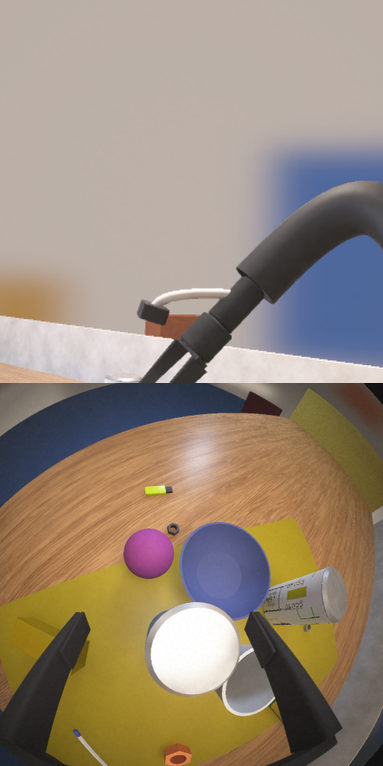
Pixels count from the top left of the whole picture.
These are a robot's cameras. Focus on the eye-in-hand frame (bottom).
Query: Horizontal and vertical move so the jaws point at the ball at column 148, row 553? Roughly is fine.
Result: Left by 2 cm and up by 1 cm
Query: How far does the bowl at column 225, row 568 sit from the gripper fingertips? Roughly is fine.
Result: About 17 cm
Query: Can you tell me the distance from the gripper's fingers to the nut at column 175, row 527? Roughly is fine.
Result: About 18 cm
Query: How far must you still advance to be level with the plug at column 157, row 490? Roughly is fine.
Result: About 22 cm
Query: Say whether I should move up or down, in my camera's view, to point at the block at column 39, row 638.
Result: Down
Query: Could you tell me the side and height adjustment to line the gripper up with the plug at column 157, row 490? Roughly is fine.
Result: Left by 2 cm and up by 8 cm
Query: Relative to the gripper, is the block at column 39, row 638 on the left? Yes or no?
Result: Yes
